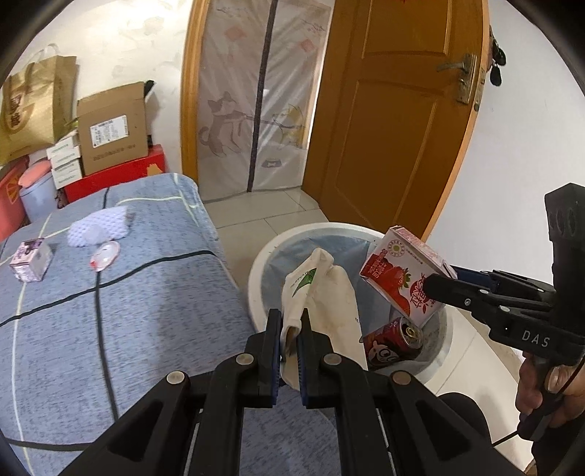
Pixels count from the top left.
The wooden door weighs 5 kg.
**Depth-wise, the point seen at (x=105, y=255) or the spot at (x=109, y=173): which comes first?**
point seen at (x=105, y=255)

**Please report the distance between the lens and the blue counter seen at (x=146, y=311). In meters, please. Leave out the unit.**
0.171

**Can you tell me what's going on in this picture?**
Black gripper jaws hold a crumpled white item over a round white container with packaging in it, next to a table and near an open wooden door.

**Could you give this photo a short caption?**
A robot gripper tidies up beside a cloth-covered table.

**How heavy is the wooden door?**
5 kg

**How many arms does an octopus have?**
Eight arms

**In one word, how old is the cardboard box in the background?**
Unknown

